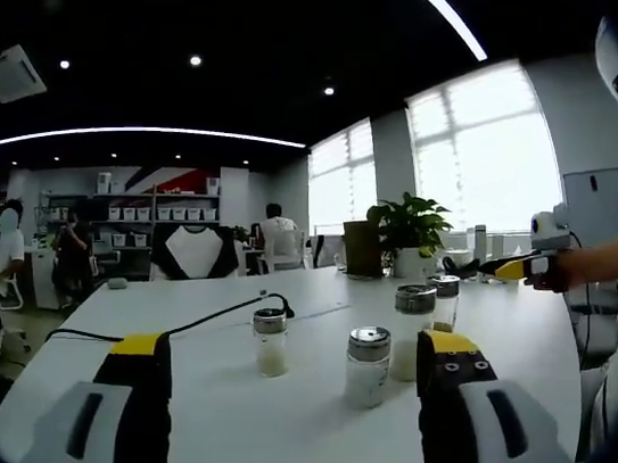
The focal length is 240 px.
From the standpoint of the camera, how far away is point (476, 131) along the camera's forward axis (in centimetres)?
192.0

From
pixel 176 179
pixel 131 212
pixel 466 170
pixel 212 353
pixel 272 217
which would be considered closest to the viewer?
pixel 212 353

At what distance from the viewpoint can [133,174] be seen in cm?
408.9

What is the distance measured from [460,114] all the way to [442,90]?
411 millimetres

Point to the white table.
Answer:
(298, 461)

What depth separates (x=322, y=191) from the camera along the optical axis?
4299mm

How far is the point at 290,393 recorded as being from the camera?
242mm

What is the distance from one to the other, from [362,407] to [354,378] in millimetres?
45

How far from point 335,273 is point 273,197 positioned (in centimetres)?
483.3

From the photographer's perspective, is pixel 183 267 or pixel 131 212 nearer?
pixel 183 267

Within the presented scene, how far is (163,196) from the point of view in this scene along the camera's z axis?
169.61 inches

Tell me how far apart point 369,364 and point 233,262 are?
3.731ft

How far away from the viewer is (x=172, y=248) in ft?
3.558

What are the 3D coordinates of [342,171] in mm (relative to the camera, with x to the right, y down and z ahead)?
(553, -997, 3861)

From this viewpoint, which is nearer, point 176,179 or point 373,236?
point 373,236

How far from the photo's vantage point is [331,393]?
0.241 meters

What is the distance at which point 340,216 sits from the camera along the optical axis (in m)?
3.897

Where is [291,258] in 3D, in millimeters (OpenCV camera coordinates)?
(-201, 323, 2820)
